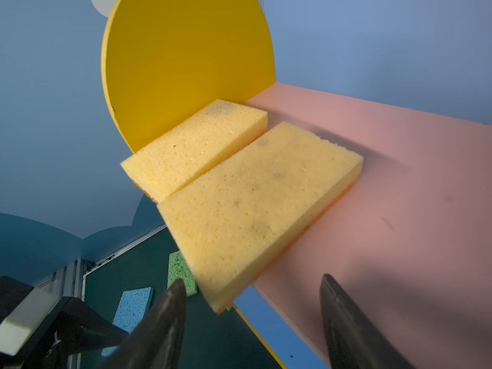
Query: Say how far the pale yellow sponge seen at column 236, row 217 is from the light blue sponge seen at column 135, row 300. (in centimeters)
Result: It comes to 56.3 cm.
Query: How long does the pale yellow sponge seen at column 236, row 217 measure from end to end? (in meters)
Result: It's about 0.115 m long.
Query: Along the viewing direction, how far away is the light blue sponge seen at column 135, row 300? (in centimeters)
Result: About 51.9 cm from the camera.
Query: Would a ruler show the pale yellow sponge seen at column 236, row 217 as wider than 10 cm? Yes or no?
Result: no
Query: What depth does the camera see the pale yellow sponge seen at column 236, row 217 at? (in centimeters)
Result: About 11.7 cm from the camera.
